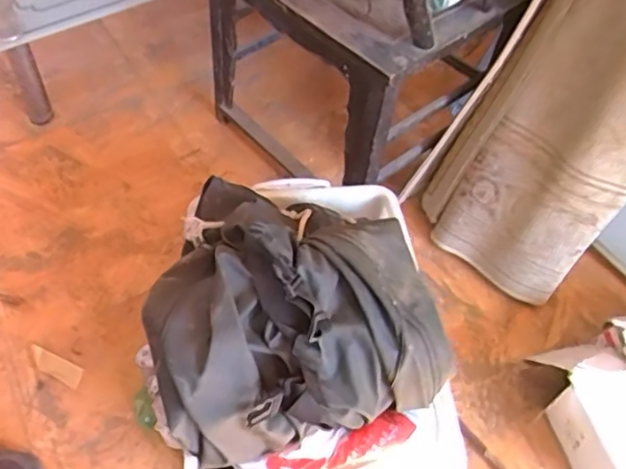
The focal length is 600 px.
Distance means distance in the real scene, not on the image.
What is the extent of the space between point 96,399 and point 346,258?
2.064 feet

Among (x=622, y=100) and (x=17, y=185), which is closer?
(x=622, y=100)

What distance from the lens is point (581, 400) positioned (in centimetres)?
105.8

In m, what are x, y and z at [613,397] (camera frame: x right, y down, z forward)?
(0.504, 0.277, 1.078)

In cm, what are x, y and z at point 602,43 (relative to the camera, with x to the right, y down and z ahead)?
(50.2, -33.6, 110.0)

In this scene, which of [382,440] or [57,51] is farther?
[57,51]

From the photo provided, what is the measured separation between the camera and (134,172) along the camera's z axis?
147.7 cm

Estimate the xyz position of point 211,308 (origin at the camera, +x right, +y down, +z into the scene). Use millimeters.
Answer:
(-125, 89, 717)

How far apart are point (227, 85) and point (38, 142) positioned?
53.4 centimetres

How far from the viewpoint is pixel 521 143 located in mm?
1222

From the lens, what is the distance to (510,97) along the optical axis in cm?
124.4

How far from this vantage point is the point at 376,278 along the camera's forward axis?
2.603 ft

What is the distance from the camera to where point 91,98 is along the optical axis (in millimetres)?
1571

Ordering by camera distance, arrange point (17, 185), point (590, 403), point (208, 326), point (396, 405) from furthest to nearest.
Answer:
point (17, 185), point (590, 403), point (396, 405), point (208, 326)

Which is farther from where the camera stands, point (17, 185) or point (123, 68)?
point (123, 68)

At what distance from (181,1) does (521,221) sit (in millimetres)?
1133

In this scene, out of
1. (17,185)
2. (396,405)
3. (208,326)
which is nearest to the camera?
(208,326)

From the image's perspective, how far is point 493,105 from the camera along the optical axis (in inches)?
50.04

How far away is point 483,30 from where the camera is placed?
1114 millimetres

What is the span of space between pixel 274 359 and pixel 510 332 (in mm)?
725

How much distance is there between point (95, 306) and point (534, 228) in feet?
3.026

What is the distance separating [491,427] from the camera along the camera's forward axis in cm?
118.7

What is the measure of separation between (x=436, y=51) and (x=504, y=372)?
0.642m
